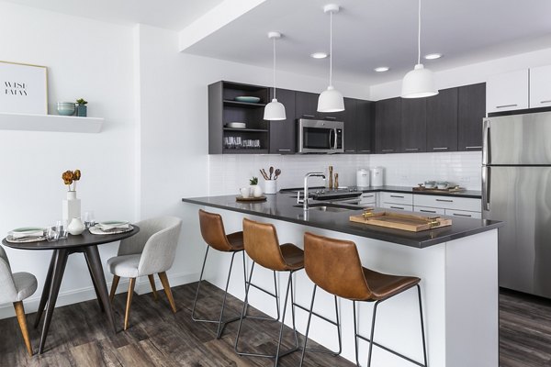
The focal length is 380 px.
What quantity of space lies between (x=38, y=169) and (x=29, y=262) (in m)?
0.84

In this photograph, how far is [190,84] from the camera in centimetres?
418

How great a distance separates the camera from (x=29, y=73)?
332 centimetres

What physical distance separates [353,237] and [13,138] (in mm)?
2952

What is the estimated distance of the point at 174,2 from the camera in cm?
330

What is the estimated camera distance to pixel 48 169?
346cm

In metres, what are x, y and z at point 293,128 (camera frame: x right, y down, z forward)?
(0.22, -0.68, 4.82)

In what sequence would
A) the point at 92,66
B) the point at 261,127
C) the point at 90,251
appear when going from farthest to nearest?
1. the point at 261,127
2. the point at 92,66
3. the point at 90,251

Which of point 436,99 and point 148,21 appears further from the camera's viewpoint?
point 436,99

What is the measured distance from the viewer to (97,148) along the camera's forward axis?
3711mm

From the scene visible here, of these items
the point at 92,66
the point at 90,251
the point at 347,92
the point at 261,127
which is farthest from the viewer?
the point at 347,92

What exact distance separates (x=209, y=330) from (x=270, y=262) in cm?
99

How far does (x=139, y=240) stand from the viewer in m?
3.69

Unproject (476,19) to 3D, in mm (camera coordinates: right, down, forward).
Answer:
(1714, -1400, 3285)

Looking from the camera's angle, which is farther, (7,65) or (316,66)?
(316,66)

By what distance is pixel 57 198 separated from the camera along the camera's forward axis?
354cm

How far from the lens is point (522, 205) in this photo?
3760mm

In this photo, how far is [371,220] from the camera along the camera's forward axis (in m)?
2.36

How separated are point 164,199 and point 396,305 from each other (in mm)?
2624

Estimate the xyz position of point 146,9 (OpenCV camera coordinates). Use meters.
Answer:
(-1.16, -1.56, 3.45)

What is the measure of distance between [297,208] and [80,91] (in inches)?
91.1

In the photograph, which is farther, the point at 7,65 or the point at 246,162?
the point at 246,162

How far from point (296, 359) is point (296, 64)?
3.39 m
